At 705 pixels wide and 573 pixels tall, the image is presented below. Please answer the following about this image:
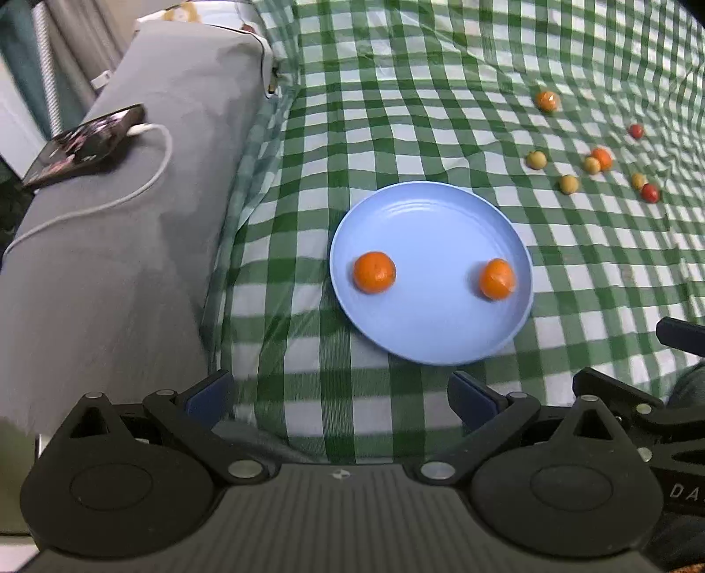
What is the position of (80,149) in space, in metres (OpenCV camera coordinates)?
(-0.235, -0.129, 0.198)

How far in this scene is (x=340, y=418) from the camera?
10.55 inches

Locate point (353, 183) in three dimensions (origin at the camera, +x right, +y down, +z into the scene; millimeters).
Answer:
(10, -126, 359)

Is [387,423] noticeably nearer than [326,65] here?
Yes

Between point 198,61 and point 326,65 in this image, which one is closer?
point 198,61

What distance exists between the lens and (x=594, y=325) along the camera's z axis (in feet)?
0.90

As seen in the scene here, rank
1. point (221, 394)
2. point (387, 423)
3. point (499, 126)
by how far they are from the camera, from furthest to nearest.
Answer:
point (499, 126) > point (387, 423) > point (221, 394)

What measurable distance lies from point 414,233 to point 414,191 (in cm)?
5.0

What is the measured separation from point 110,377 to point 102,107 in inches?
11.72

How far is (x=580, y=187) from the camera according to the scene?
1.162ft

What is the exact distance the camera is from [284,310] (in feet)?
0.99

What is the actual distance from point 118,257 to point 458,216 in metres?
0.32

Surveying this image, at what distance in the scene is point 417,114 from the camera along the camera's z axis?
0.42 meters

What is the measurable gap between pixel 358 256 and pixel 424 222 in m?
0.08

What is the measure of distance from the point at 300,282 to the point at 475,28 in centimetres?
55.9

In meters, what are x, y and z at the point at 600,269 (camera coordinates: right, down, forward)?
(0.300, -0.029, 0.299)

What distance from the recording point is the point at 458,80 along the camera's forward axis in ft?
1.49

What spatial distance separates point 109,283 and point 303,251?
0.612ft

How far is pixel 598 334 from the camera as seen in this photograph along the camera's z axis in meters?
0.27

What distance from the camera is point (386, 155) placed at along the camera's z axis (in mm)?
382

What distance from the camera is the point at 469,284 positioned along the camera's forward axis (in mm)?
303

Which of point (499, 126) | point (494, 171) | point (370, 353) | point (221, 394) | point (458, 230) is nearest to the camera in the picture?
point (221, 394)

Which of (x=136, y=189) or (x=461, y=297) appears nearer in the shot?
(x=136, y=189)
